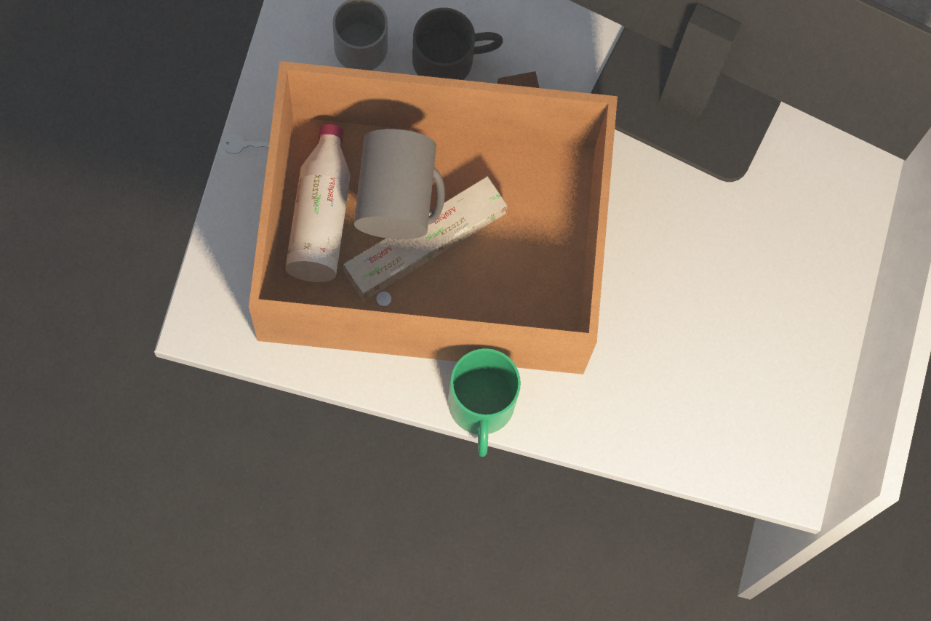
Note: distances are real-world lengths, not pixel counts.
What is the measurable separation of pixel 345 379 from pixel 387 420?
0.612 meters

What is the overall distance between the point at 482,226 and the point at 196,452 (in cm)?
75.6

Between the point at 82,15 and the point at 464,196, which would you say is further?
the point at 82,15

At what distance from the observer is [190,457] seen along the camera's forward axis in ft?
10.328

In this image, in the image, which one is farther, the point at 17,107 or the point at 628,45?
the point at 17,107

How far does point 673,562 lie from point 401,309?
0.770 metres

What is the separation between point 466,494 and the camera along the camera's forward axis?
124.01 inches

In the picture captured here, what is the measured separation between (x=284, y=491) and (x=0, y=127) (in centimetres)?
72.3

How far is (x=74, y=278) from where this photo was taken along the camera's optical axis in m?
3.209

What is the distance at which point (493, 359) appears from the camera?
2505 millimetres

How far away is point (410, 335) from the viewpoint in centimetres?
247.0

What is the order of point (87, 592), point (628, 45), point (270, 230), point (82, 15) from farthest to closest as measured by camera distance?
point (82, 15) > point (87, 592) > point (628, 45) > point (270, 230)

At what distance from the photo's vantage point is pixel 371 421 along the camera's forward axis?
3.172m

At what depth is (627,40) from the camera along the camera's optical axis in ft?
8.784

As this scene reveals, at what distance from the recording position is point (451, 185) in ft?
8.625

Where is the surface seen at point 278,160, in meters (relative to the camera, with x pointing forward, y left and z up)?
(2.487, 0.221, 0.177)

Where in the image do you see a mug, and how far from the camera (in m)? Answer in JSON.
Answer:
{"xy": [484, 393], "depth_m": 2.564}

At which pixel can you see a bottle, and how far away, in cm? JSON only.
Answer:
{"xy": [319, 210], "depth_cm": 254.2}

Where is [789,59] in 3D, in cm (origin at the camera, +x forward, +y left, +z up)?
(242.9, -37.3, 28.8)
